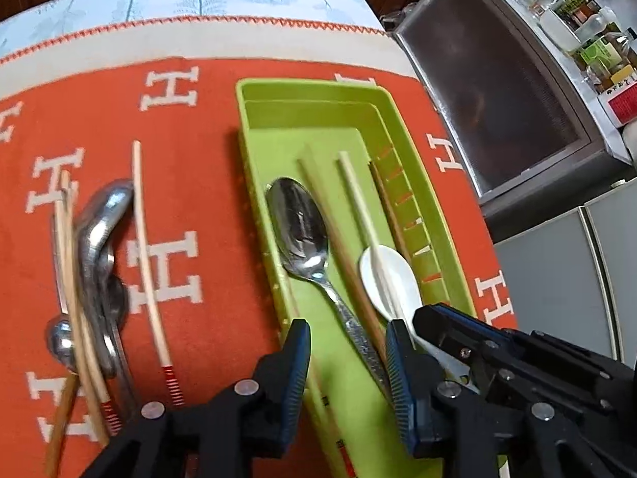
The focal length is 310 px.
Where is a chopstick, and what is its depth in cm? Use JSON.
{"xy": [398, 237], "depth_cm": 22.9}
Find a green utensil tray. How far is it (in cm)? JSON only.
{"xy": [288, 117], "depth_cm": 21.4}
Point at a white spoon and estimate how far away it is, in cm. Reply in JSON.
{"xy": [401, 279], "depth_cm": 21.4}
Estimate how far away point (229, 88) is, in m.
0.22
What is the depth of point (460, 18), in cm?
55.7
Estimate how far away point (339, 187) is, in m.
0.23
